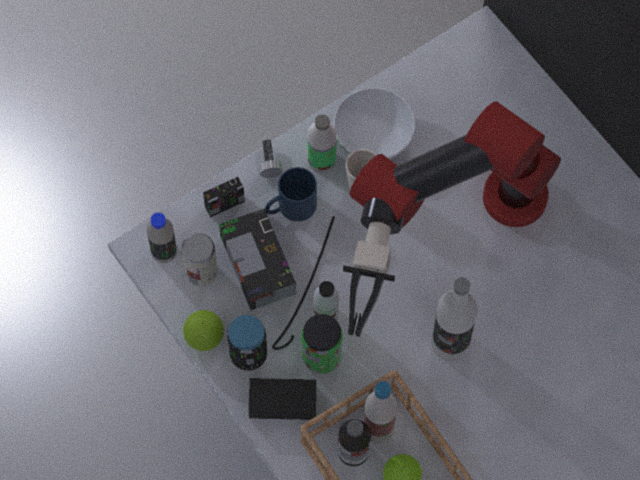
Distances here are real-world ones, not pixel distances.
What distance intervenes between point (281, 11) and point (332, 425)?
5.006ft

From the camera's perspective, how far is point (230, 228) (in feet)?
11.64

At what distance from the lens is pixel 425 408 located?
11.328ft

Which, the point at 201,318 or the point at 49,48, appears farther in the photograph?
the point at 49,48

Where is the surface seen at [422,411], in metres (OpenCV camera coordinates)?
(0.196, 0.327, 3.361)

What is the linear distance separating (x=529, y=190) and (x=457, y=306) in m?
0.31

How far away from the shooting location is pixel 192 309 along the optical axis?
3.54 m

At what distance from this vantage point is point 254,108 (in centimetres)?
449.8

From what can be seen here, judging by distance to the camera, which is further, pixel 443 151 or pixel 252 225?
pixel 252 225

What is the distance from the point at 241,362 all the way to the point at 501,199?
0.63 metres

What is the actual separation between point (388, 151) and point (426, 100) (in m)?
0.15

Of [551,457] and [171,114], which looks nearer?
[551,457]

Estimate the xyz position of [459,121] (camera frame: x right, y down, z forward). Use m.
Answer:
(0.294, -0.250, 3.716)

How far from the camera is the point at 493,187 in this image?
3.61 m

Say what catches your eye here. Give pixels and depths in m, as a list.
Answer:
- bottle (161, 238): 3.478 m

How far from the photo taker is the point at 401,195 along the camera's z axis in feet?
10.70

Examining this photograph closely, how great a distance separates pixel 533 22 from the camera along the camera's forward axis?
12.069 ft

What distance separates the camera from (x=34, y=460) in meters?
4.11
